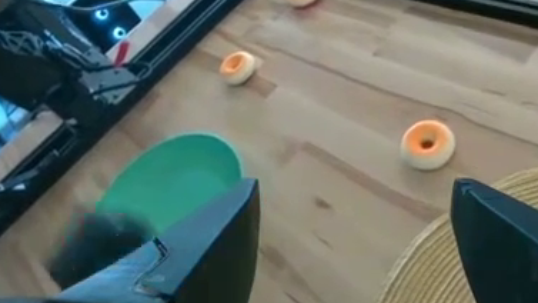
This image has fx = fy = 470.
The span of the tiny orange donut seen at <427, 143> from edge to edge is 0.047 m.
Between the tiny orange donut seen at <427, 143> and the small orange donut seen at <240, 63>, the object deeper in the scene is the small orange donut.
